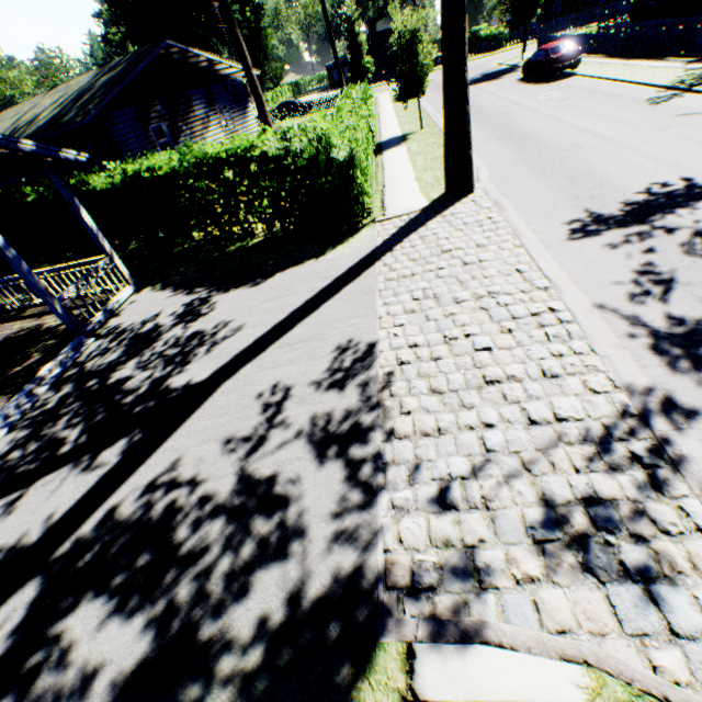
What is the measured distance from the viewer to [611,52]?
914 inches

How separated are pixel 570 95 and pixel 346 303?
19065 millimetres

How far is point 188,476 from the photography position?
5.08m

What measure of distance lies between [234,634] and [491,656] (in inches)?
94.9

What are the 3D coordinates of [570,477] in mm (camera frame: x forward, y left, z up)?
(3826, -2397, -1381)

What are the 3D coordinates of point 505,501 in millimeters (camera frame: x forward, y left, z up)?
(3781, -1660, -1625)

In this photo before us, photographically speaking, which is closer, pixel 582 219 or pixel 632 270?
pixel 632 270

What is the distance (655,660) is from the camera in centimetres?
269

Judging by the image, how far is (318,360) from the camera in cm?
640

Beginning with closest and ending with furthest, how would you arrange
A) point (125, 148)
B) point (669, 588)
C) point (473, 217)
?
point (669, 588)
point (473, 217)
point (125, 148)

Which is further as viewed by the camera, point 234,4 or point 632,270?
point 234,4

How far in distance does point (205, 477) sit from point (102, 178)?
12436 mm

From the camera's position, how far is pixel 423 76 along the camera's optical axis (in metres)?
17.6

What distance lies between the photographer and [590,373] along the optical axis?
189 inches

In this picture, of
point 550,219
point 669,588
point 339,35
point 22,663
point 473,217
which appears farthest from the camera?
point 339,35

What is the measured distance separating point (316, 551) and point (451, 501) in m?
1.60

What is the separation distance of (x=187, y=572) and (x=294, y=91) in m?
84.3

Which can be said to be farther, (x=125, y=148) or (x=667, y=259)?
(x=125, y=148)

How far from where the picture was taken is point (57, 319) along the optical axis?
1037cm

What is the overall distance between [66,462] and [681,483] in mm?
8466

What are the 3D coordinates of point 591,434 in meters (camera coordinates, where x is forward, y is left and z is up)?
(4.14, -2.84, -0.99)

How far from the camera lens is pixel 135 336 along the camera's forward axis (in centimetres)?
872

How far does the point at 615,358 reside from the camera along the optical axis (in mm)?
4914
